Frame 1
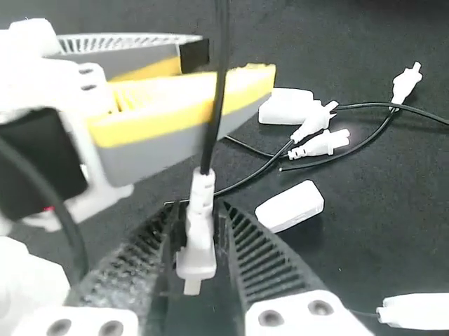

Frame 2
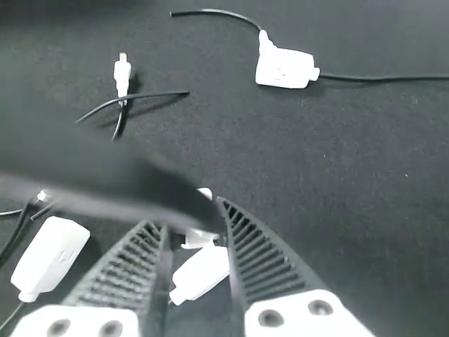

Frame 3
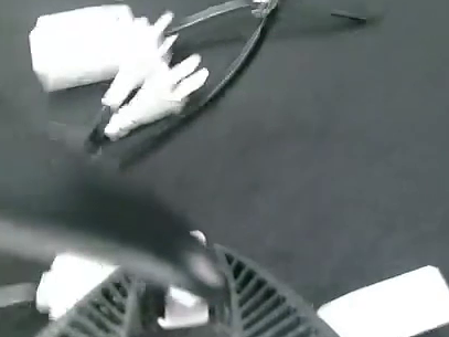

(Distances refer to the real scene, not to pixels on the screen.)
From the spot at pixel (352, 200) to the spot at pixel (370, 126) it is 4.0 cm.
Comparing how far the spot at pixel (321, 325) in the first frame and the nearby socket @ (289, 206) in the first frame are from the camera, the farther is the nearby socket @ (289, 206) in the first frame.
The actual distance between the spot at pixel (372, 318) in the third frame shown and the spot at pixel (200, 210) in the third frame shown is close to 8.8 cm.
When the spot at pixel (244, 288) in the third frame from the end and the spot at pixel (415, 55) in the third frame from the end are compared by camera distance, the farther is the spot at pixel (415, 55) in the third frame from the end.
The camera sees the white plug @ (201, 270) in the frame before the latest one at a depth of 19.9 cm.
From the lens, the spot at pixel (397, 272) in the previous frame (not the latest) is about 21.9 cm away.
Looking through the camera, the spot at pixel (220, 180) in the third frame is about 23.4 cm away.
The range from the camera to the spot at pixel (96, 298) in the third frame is 10.4 cm.
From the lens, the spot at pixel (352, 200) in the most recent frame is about 22.8 cm away.
